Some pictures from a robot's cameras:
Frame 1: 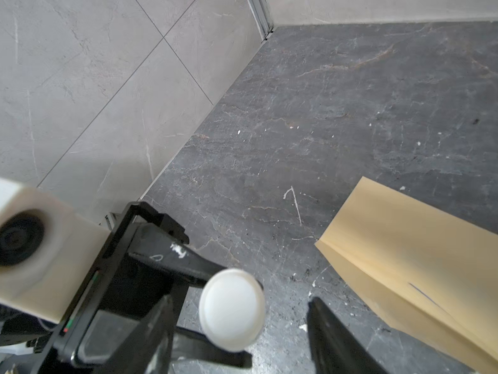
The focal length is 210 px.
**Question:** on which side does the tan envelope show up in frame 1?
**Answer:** right

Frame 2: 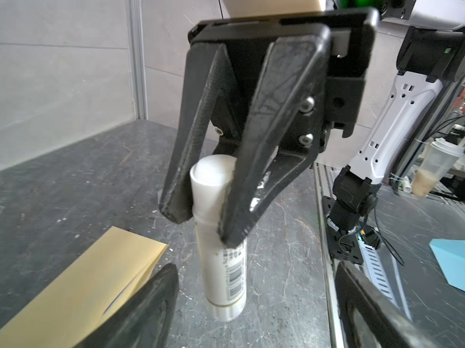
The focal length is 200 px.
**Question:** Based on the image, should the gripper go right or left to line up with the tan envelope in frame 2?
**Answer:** left

